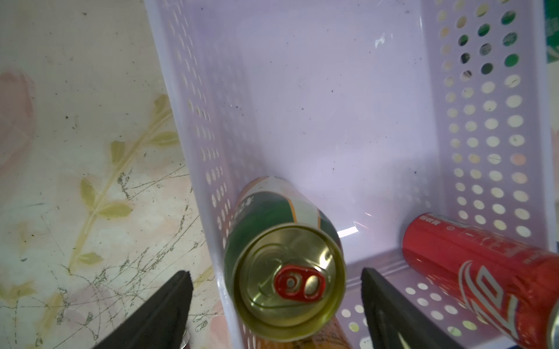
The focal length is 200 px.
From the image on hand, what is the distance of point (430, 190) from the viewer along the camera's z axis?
0.228 metres

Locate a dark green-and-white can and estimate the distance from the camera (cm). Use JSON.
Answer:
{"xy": [287, 272], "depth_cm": 9.0}

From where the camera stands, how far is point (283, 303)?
93 millimetres

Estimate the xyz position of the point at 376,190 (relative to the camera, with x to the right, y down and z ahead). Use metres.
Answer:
(0.111, 0.022, 0.218)

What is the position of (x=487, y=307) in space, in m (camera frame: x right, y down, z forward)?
(0.155, 0.094, 0.143)

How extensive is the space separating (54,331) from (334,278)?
10.88 inches

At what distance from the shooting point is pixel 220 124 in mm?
191

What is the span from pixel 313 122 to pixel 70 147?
229 mm

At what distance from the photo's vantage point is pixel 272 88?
0.195 meters

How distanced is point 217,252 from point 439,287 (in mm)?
219

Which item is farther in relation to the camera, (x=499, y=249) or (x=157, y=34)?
(x=499, y=249)

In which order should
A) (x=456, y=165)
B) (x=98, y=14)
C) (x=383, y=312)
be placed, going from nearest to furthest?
(x=383, y=312), (x=98, y=14), (x=456, y=165)

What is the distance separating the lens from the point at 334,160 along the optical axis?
209 mm

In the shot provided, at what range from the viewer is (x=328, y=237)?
9.2 cm

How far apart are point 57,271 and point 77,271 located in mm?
17

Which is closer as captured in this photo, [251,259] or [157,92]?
[251,259]

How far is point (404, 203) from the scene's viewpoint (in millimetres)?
225

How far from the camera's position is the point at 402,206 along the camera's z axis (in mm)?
224
